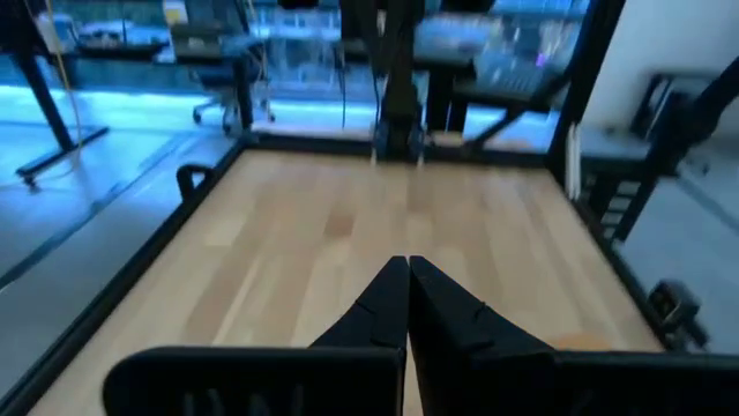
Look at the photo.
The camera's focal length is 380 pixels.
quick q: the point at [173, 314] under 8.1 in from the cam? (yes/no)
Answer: no
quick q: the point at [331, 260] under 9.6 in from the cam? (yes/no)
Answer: no
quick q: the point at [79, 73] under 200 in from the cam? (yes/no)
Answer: yes
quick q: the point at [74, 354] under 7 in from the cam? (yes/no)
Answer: no
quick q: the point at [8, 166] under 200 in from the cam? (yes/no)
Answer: yes
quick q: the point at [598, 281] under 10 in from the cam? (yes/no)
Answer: no
